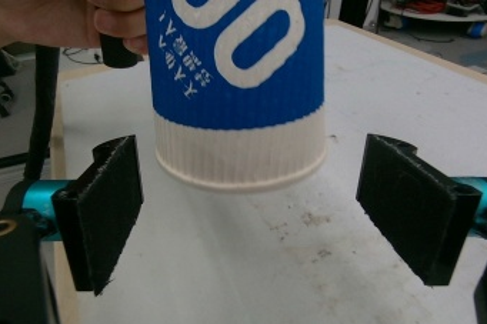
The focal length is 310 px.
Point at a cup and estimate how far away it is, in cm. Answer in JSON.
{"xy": [237, 49], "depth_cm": 9.4}
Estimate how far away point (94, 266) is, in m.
0.077
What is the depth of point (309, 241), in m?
0.225
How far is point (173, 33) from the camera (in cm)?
9.8
